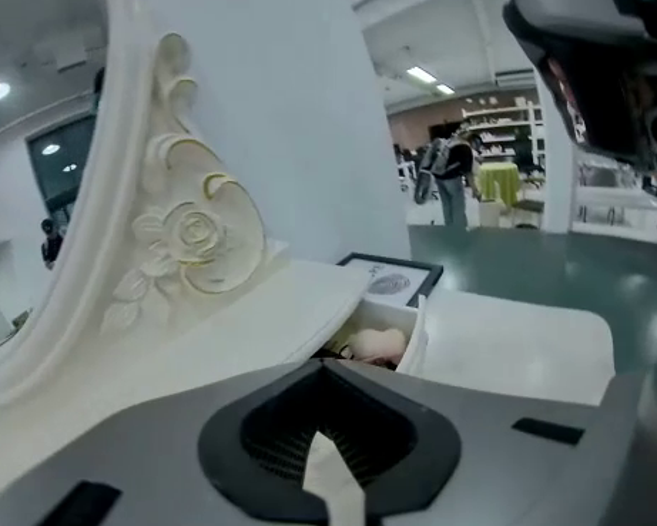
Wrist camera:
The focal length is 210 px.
From where the camera sits, does point column 304, row 297 lie nearer than point column 446, row 302? yep
From where the camera sits, does point column 384, row 244 lie nearer than point column 325, row 271? nope
From where the camera sits, does point column 302, row 77 lie nearer than point column 254, row 344? nope
From point column 325, row 271, how far is point column 304, row 297 (cm)? It comes to 5.1 centimetres.
What is the depth value of point column 241, row 157 (cm)? Close to 26.5 centimetres.
how far is point column 384, row 244 from point column 302, row 77 in real life
Give it in cm. 46.8 centimetres or so.
